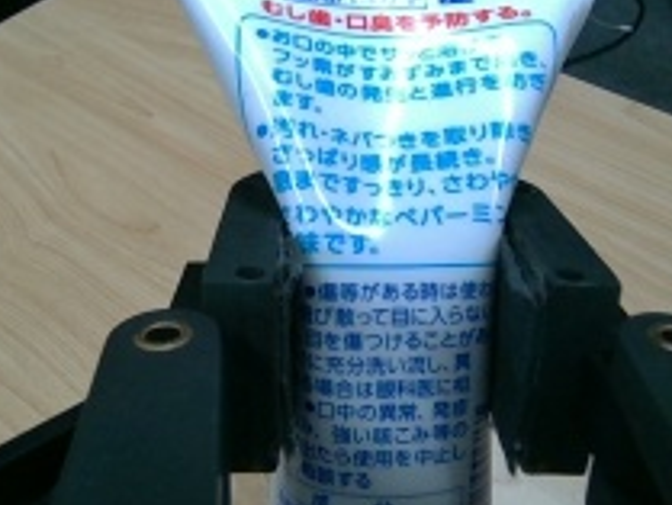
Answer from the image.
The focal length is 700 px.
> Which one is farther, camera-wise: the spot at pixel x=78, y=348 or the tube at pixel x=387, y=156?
spot at pixel x=78, y=348
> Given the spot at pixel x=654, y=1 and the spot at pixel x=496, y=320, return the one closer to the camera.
spot at pixel x=496, y=320
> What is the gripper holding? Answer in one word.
Tube
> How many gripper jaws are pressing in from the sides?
There are two gripper jaws, one on each side.
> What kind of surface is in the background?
It is a light wood-grain surface.
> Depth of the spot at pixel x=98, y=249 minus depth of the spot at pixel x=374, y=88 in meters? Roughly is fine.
0.26
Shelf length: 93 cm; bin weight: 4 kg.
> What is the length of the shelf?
The shelf is 93 cm long.
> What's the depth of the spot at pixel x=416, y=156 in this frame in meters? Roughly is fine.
0.09
